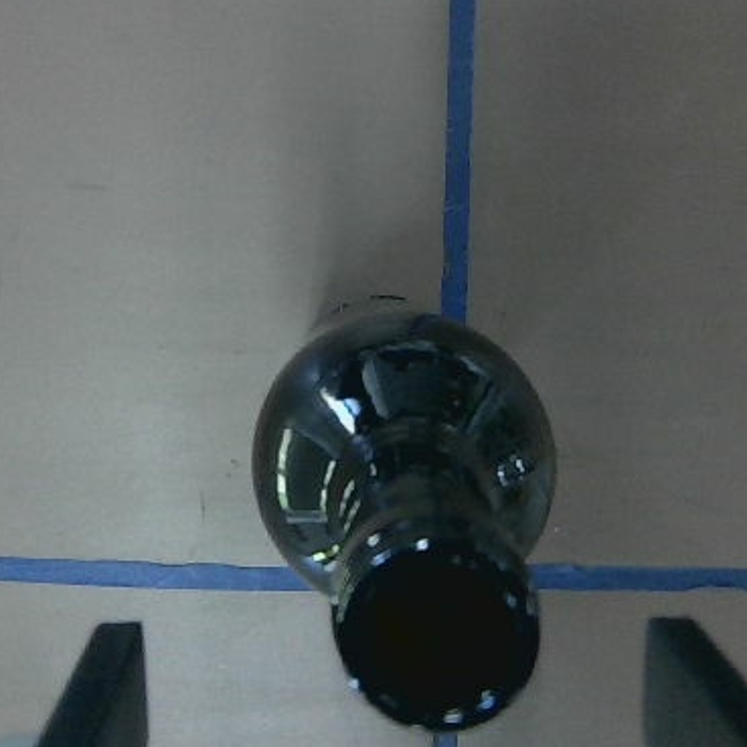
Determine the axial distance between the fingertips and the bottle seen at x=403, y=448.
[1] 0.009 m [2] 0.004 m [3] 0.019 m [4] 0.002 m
[3]
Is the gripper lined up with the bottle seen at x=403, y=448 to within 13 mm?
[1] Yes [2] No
[2]
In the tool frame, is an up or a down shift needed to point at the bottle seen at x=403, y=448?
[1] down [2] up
[2]
